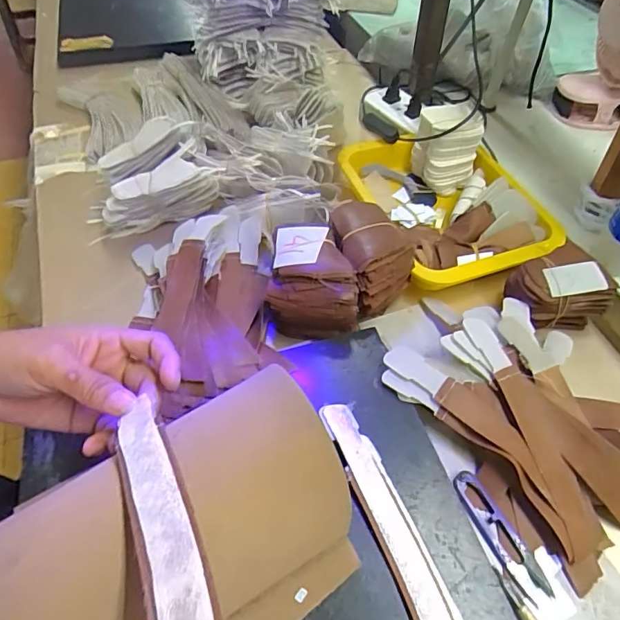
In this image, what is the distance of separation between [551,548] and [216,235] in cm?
40.8

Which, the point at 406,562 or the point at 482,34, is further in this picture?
the point at 482,34

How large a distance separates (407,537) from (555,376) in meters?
0.183

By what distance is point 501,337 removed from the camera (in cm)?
41.4

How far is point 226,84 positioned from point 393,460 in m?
0.585

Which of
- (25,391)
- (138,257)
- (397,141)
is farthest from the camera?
(397,141)

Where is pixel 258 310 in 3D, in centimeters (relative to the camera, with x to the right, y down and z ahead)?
(-4.8, 0.0, 46.2)

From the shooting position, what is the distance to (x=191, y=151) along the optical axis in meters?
0.566

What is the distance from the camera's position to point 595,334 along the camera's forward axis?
47.3cm

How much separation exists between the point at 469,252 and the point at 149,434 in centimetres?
38.0

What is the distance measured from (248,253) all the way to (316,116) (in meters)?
0.204

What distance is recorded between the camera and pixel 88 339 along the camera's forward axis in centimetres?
32.3

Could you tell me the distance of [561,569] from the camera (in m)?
0.337

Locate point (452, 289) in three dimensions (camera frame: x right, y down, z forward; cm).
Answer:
(16.0, -2.3, 51.2)

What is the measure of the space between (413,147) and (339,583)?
1.646ft

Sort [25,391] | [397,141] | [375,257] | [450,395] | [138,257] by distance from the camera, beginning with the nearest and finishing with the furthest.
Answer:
[25,391] → [450,395] → [375,257] → [138,257] → [397,141]

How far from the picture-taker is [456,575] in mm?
319

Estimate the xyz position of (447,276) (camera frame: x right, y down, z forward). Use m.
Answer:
(0.143, -0.035, 0.475)

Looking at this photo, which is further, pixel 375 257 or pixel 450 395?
pixel 375 257

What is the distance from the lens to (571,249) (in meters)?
0.455

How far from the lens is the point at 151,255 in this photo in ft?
1.748

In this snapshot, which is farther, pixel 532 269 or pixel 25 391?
pixel 532 269

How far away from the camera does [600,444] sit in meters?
0.355
